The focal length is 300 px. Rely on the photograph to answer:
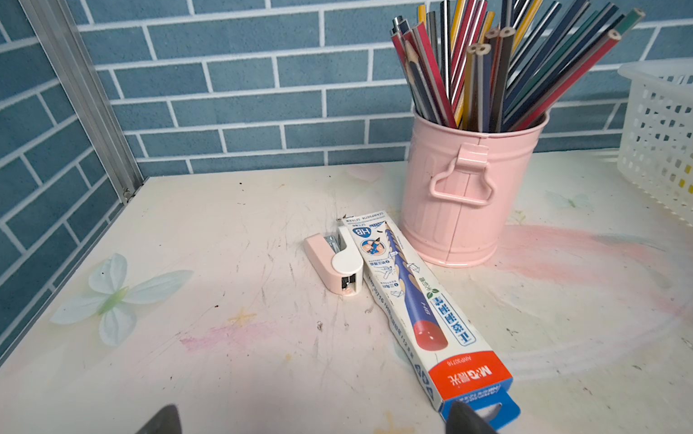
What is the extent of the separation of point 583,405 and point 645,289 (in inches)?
5.24

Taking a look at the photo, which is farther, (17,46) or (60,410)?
(17,46)

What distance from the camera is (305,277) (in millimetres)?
275

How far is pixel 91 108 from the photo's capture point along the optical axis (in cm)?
39.0

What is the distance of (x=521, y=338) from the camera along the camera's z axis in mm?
234

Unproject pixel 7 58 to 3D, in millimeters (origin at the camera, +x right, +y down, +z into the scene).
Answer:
(-368, -162, 302)

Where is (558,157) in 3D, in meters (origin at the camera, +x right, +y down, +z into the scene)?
(0.279, -0.072, 0.452)

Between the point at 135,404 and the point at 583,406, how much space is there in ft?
0.948

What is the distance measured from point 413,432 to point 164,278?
0.246m

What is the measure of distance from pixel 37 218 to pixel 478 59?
0.465 metres

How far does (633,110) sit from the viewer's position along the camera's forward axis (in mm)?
384

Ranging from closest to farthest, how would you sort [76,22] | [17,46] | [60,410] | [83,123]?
1. [60,410]
2. [17,46]
3. [76,22]
4. [83,123]

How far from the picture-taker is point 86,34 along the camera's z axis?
356mm

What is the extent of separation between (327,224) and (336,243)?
0.196 ft

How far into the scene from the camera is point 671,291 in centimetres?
27.4

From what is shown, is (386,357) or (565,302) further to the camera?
(565,302)

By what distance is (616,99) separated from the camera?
1.540 ft

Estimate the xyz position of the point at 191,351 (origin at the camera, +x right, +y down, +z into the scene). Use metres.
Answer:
(-0.120, 0.097, 0.216)

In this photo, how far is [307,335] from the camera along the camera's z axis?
0.228m

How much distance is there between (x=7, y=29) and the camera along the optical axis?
0.303 m

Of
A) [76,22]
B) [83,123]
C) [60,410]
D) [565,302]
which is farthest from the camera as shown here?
[83,123]

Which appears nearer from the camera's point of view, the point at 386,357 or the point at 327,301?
the point at 386,357

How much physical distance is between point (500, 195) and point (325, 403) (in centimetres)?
19.4
